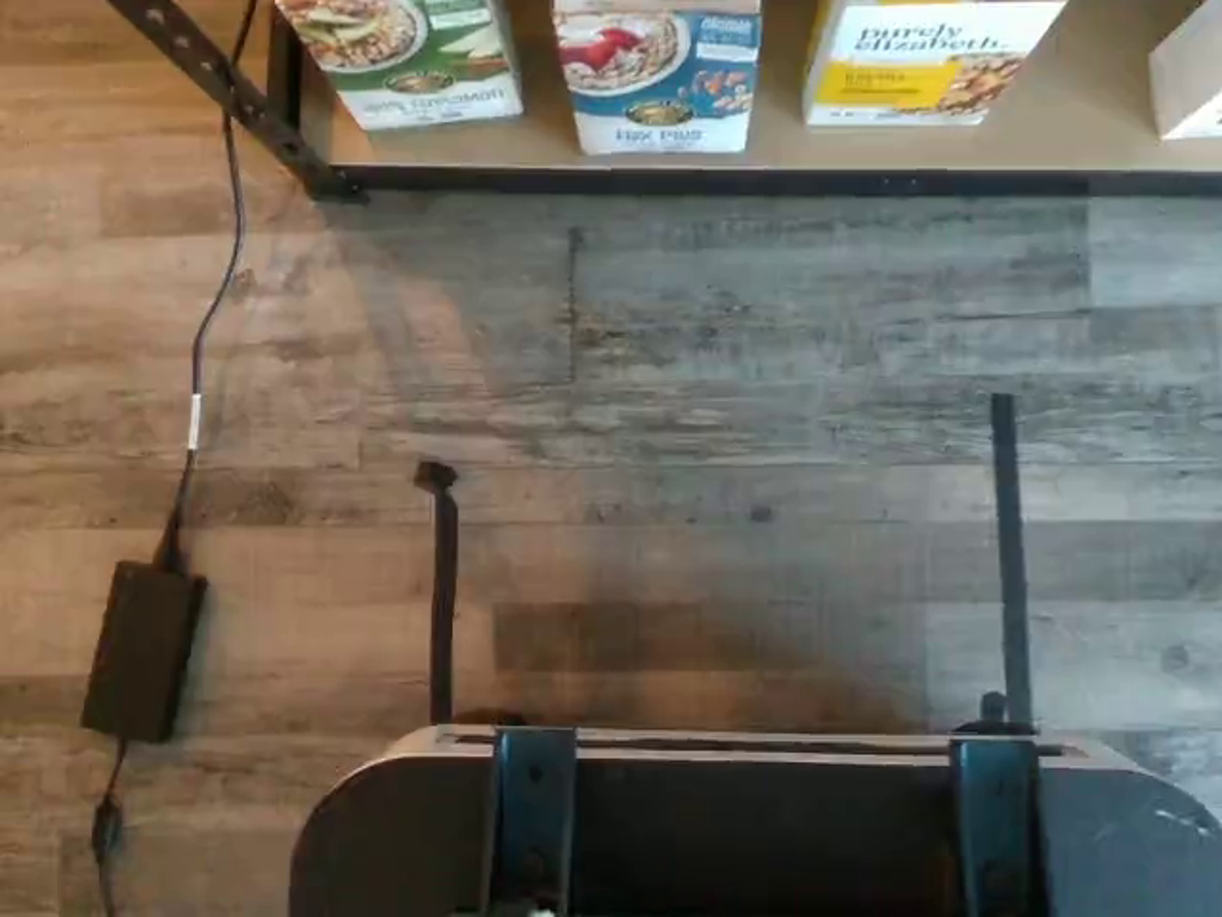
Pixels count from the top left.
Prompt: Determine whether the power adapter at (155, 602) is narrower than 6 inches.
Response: yep

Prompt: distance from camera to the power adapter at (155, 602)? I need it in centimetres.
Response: It's roughly 95.4 centimetres from the lens.

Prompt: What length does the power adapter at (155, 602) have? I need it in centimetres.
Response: Roughly 14.5 centimetres at its longest.

